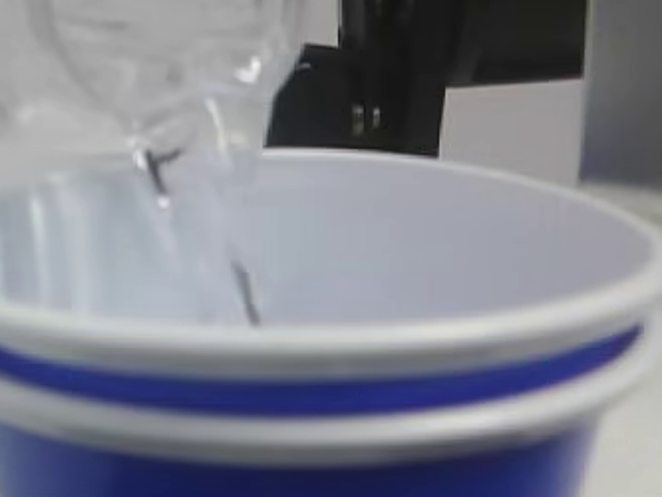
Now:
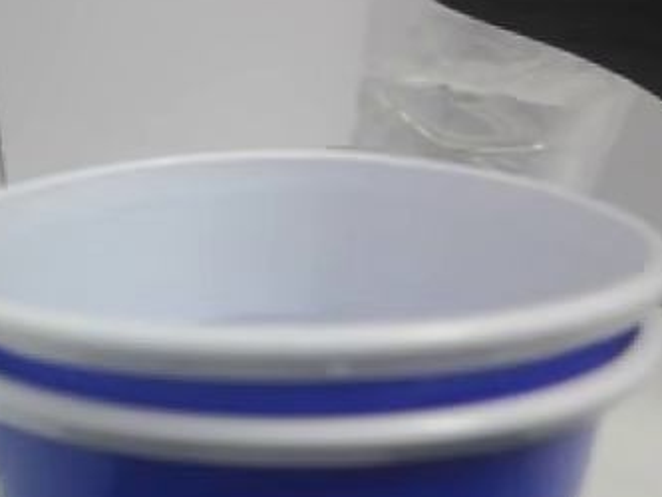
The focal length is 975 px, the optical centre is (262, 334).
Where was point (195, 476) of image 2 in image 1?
on the gripper
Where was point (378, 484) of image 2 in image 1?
on the gripper
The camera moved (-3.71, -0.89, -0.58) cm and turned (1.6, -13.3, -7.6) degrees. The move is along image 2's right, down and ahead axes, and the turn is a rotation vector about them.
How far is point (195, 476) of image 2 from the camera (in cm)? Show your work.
In image 1: it moves with the camera, so can't triangulate
Depth ≈ 6.4 cm
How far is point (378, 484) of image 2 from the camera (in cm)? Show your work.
In image 1: it moves with the camera, so can't triangulate
Depth ≈ 6.5 cm
